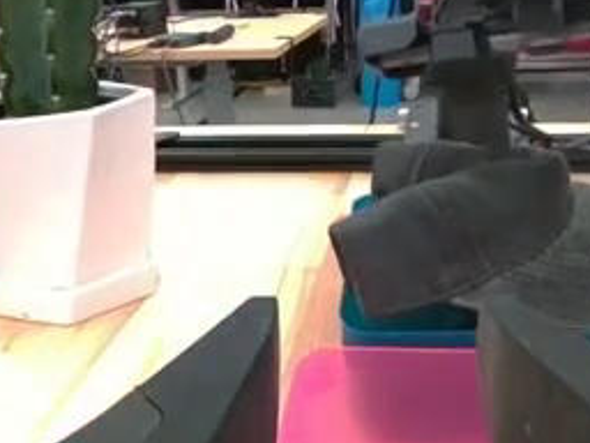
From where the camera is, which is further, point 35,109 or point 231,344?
point 35,109

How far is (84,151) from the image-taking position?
0.475 meters

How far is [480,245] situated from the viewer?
0.362 m

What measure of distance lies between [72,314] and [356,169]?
368 mm

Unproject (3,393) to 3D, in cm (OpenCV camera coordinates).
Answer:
(-16.9, 10.0, 43.9)

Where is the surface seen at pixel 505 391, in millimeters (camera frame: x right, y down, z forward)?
(26, 21, 93)

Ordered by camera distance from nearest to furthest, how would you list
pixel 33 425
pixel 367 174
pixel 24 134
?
pixel 33 425 → pixel 24 134 → pixel 367 174

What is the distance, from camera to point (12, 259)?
0.508m

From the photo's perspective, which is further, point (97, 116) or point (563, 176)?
point (97, 116)

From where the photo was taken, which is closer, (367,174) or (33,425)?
(33,425)

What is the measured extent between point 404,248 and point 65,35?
0.272 meters

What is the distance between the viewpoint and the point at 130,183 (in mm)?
517

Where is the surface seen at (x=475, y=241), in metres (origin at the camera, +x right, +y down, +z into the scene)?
(0.088, 0.009, 0.361)

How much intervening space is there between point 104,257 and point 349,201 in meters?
0.264

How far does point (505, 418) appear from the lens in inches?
3.67

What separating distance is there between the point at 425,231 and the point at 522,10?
11.2cm

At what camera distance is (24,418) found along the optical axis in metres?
0.414

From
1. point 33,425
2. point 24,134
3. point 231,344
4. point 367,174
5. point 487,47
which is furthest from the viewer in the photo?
point 367,174

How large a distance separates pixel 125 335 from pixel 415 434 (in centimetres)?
22.5

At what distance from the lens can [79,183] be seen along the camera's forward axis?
48.1 cm

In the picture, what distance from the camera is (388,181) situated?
16.92 inches

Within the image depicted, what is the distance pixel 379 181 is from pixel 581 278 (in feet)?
0.430

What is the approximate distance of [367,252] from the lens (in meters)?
0.355
